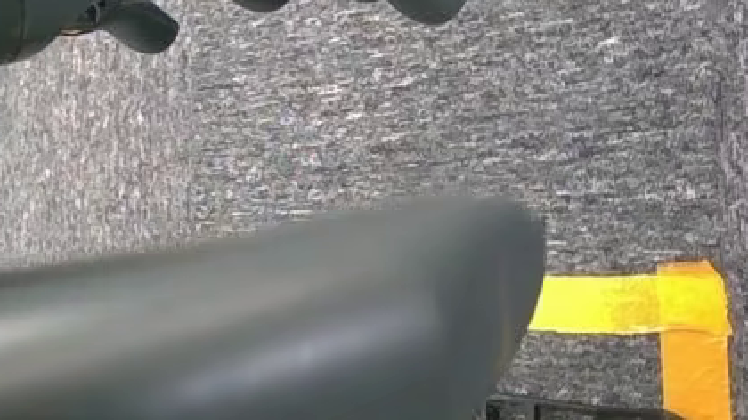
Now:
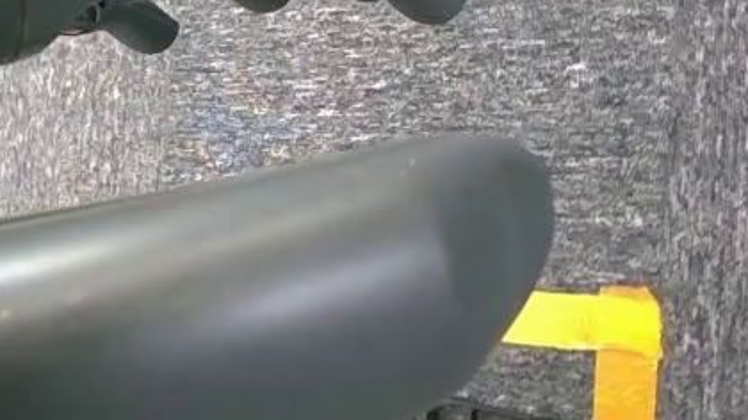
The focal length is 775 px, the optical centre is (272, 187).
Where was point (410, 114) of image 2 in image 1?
[440, 108]
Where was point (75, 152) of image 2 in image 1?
[103, 180]
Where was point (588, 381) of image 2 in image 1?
[654, 366]
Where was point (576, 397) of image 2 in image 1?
[643, 384]
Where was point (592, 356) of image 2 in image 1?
[655, 339]
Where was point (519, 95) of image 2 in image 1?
[551, 77]
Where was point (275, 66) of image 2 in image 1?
[298, 74]
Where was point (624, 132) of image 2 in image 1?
[665, 103]
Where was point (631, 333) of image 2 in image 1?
[695, 311]
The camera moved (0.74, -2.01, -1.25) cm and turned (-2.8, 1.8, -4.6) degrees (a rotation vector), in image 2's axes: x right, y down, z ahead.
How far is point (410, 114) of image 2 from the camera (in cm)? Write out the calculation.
Match in image 1: (440, 108)
Lens distortion: small
Without the rotation = (440, 108) rotated by (2.8, -1.8, 4.6) degrees = (423, 83)
Shift in y = 83 - 114 = -31 px
Pixels from centre = 83 - 187 = -104 px
Depth = (focal length · move down - pixels from centre · move ahead) / shift = (775 · (-2.01) - (-104) · (-1.25)) / (-31) = (-1557.75 - 130) / (-31) = -1687.75 / (-31) = 54.4 cm
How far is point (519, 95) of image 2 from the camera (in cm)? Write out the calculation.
Match in image 1: (551, 77)
Lens distortion: small
Without the rotation = (551, 77) rotated by (2.8, -1.8, 4.6) degrees = (535, 61)
Shift in y = 61 - 95 = -34 px
Pixels from centre = 61 - 187 = -126 px
Depth = (focal length · move down - pixels from centre · move ahead) / shift = (775 · (-2.01) - (-126) · (-1.25)) / (-34) = (-1557.75 - 157.5) / (-34) = -1715.25 / (-34) = 50.4 cm
